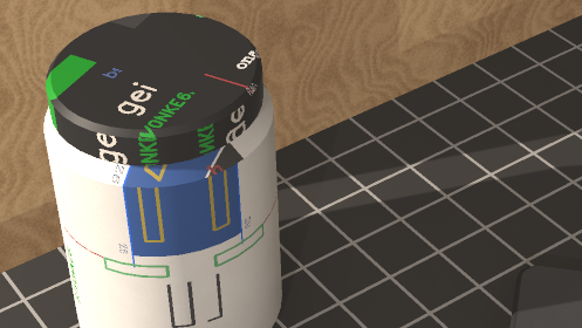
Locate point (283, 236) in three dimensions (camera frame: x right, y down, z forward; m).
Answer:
(-0.003, 0.030, 0.552)

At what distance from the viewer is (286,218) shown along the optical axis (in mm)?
560

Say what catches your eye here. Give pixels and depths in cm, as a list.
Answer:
- jar (166, 190): 43.0 cm

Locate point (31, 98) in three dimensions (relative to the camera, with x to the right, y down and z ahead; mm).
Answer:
(-134, -34, 677)

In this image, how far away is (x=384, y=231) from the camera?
0.552 m

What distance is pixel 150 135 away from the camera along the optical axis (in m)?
0.420

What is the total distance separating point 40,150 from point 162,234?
27.4 centimetres

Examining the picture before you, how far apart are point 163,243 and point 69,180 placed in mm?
38

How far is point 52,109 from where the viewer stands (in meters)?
0.439

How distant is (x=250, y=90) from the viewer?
1.432ft

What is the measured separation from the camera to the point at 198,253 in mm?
450

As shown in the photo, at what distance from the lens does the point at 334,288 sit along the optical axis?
52.6cm

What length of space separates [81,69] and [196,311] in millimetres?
94

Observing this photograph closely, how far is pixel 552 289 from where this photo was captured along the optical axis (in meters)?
0.511
